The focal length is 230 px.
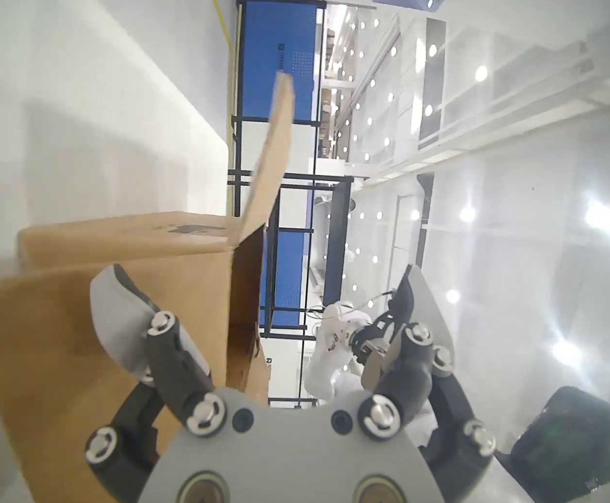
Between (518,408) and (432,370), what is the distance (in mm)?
6011

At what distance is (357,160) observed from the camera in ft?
19.699

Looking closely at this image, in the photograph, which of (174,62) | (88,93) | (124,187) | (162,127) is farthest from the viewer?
(174,62)

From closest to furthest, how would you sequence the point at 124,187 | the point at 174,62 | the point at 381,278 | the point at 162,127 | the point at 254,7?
the point at 124,187 → the point at 162,127 → the point at 174,62 → the point at 254,7 → the point at 381,278

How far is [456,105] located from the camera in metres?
4.337

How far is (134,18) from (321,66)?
7.534 ft

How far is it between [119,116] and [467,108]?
560.1 cm

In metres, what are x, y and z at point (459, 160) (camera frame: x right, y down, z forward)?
(3.296, -1.938, 5.025)

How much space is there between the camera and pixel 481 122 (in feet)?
13.259

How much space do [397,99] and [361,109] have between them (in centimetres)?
84.4

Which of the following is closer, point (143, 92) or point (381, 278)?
point (143, 92)

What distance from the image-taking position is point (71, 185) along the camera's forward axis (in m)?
0.182

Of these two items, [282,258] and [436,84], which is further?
[436,84]

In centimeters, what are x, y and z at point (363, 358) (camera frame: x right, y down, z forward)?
(10.1, 18.5, 39.8)

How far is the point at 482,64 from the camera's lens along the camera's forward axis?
3.794 m

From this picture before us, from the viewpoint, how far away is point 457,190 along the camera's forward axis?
16.506 ft

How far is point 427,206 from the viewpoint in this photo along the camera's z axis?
5487mm

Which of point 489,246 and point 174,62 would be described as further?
point 489,246

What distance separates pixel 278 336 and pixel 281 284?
2139 mm

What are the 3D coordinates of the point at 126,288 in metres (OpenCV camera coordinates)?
(-0.064, 0.013, 0.079)

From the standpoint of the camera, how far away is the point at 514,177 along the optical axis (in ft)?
13.587

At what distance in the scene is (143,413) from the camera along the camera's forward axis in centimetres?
7.4

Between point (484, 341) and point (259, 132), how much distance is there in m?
5.487
